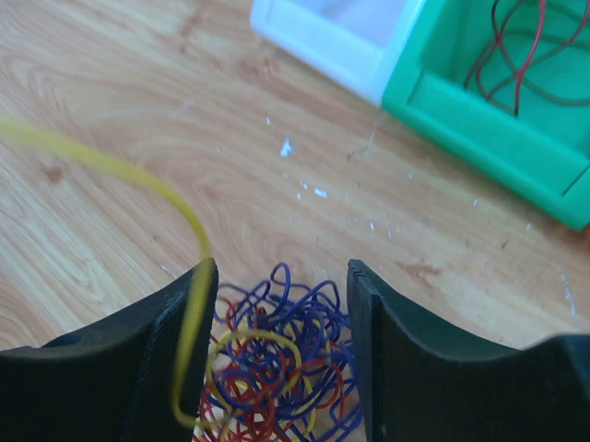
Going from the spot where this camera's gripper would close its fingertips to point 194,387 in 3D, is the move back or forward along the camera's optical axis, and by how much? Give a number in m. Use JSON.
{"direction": "back", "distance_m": 0.038}

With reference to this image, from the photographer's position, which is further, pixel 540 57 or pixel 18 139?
pixel 18 139

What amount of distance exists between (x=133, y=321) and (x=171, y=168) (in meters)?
0.20

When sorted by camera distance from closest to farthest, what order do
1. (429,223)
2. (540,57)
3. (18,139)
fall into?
(429,223) → (540,57) → (18,139)

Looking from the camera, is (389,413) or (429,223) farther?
(429,223)

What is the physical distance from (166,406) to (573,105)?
0.27m

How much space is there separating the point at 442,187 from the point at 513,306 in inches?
2.92

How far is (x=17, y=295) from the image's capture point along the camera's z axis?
0.819 ft

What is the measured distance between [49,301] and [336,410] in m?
0.18

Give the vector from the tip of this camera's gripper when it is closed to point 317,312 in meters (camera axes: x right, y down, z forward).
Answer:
(0.016, 0.029, 0.057)

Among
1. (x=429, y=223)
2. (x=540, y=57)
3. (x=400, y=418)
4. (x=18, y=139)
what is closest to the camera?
(x=400, y=418)

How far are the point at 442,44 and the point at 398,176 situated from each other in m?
0.07

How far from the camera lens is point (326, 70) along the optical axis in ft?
0.81

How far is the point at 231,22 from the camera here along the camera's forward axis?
33.2cm

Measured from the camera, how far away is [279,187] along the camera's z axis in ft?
0.82

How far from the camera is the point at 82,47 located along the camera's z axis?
0.35 m

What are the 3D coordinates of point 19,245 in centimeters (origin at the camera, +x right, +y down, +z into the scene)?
(-18.6, 1.6, 26.7)

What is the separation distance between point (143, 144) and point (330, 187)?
0.470 ft

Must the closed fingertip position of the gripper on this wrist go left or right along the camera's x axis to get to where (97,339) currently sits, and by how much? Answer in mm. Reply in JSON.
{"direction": "left", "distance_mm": 33}

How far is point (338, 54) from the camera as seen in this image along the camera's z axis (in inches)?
9.42

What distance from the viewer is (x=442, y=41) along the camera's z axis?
21.1cm

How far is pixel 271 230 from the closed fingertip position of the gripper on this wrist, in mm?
89

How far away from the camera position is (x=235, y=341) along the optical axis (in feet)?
0.69

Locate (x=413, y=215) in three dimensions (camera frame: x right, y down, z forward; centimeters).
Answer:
(6.7, -0.3, 22.5)

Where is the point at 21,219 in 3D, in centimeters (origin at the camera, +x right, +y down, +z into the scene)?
(-19.1, -0.1, 27.7)

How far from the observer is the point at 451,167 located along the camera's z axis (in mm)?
234

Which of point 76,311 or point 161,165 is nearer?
point 76,311
